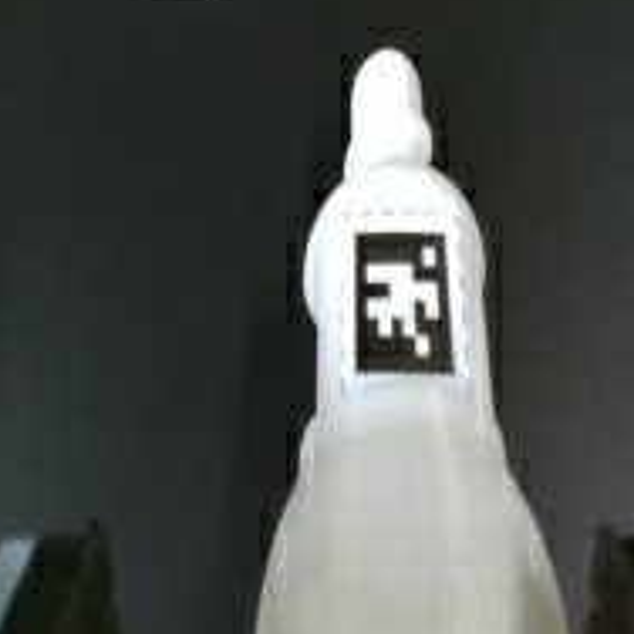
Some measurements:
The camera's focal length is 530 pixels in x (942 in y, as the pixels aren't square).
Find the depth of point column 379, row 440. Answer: The distance between the camera and point column 379, row 440 comes out to 9 cm.
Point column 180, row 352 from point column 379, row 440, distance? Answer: Straight-line distance, point column 180, row 352 to point column 379, row 440: 8 cm.
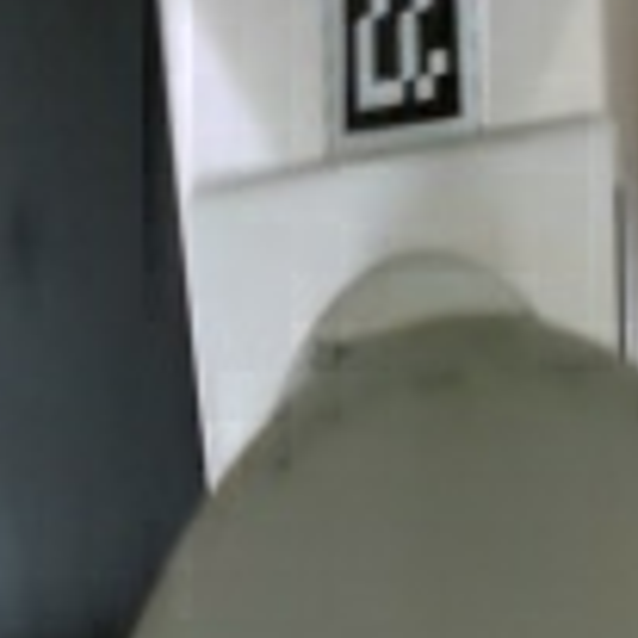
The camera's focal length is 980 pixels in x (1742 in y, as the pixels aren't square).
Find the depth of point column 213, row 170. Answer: The distance between the camera and point column 213, row 170 comes out to 18 cm.
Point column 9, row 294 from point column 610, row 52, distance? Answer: Straight-line distance, point column 9, row 294 to point column 610, row 52: 12 cm.
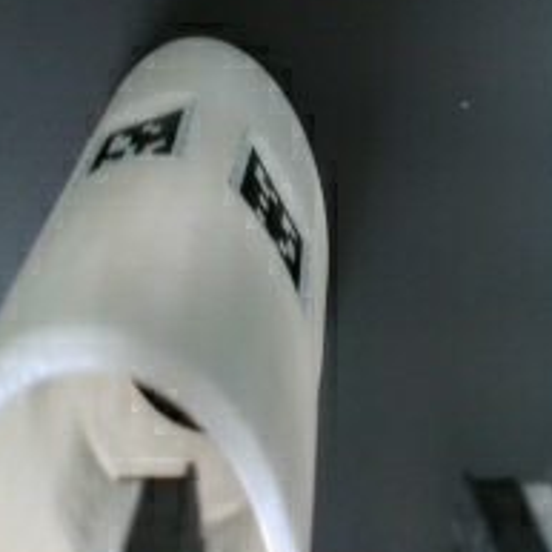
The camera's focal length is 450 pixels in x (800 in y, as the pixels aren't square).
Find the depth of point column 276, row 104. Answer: The distance between the camera and point column 276, row 104 comes out to 14 cm.
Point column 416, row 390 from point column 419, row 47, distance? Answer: Straight-line distance, point column 416, row 390 to point column 419, row 47: 7 cm.
